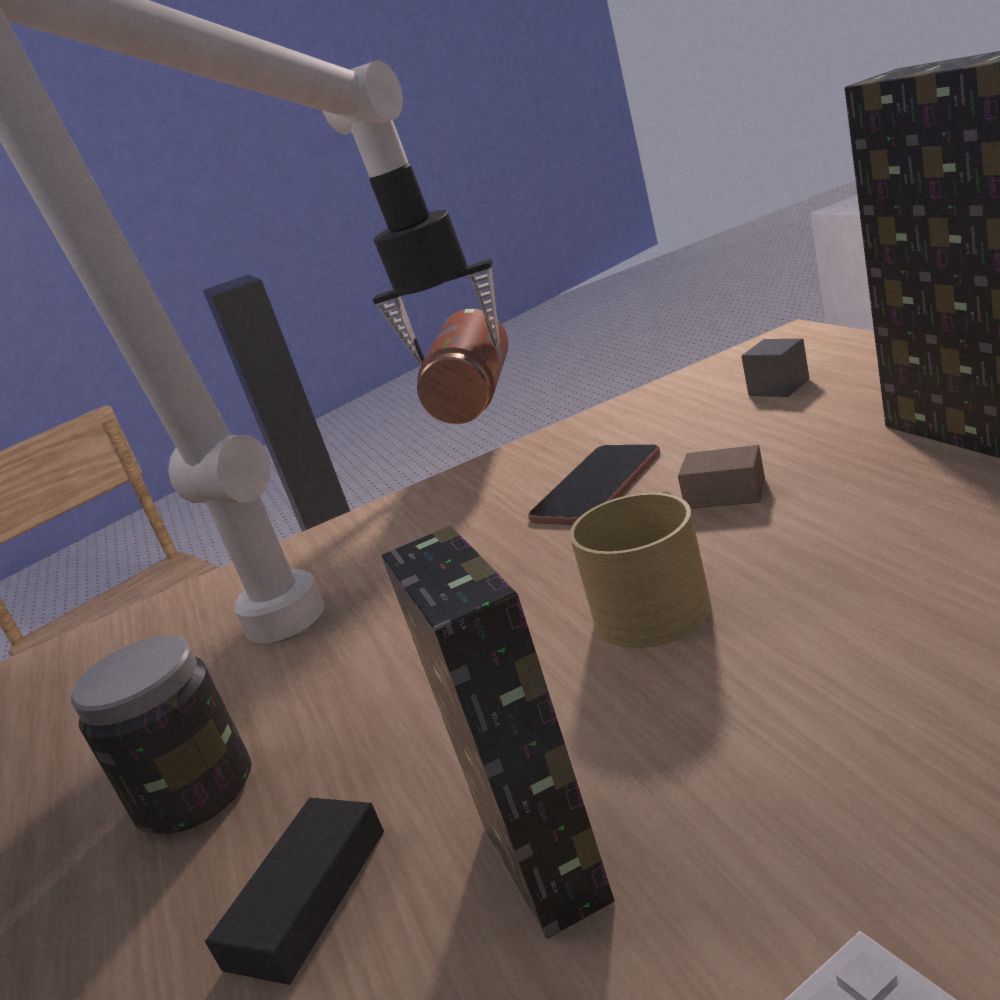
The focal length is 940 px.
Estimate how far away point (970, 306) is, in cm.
69.8
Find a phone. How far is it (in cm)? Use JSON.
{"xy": [594, 482], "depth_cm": 88.4}
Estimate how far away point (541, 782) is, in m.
0.42
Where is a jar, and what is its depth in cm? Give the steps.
Location: (461, 368)
Opposite edges: (430, 350), (496, 383)
Size in the image = sqrt((496 - 430)^2 + (383 - 350)^2) = 74 px
True size: about 7.7 cm
Distance from the camera = focal length * true size / size in the image = 940 * 7.7 / 74 = 97.8 cm
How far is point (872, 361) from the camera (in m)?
0.98
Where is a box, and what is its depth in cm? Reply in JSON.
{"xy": [295, 890], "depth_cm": 48.9}
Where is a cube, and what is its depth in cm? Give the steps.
Location: (775, 367)
Opposite edges: (744, 372), (806, 363)
Size in the image = sqrt((806 - 744)^2 + (372 - 363)^2) = 63 px
True size: about 6.2 cm
Distance from the camera = focal length * true size / size in the image = 940 * 6.2 / 63 = 92.5 cm
